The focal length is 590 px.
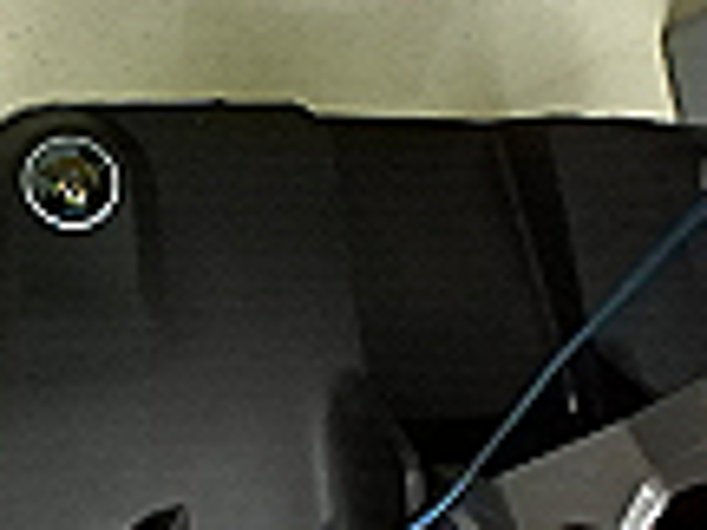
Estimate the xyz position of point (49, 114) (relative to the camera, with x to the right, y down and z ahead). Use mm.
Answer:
(-180, -90, 333)

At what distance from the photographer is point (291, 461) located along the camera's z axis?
0.35m

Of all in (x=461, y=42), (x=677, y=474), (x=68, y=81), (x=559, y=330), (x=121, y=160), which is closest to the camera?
(x=677, y=474)

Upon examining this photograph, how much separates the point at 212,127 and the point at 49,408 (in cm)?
19.9

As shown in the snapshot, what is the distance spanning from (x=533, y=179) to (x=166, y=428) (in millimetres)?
353

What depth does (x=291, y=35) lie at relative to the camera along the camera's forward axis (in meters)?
0.73

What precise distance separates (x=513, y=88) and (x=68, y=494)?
2.570 ft

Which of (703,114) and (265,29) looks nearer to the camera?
(265,29)

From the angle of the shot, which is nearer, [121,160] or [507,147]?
[121,160]

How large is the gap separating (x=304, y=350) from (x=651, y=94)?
2.818 feet

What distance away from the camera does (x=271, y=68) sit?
71.8 centimetres

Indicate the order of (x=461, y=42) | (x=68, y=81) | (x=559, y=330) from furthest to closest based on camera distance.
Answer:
(x=461, y=42)
(x=68, y=81)
(x=559, y=330)

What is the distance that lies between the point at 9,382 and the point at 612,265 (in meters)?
0.44

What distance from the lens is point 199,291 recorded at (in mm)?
357

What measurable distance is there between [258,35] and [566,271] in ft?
1.50

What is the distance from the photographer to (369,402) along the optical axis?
0.38 metres

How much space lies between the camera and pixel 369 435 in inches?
14.57

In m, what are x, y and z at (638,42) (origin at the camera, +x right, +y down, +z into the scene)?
(0.440, -0.349, 1.004)

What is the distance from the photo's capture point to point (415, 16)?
822 millimetres

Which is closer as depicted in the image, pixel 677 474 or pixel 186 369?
pixel 677 474

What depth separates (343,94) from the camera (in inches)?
29.91

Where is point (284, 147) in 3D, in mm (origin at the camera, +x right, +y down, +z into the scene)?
(-46, -79, 394)

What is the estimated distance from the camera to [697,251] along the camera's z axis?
54.7 centimetres
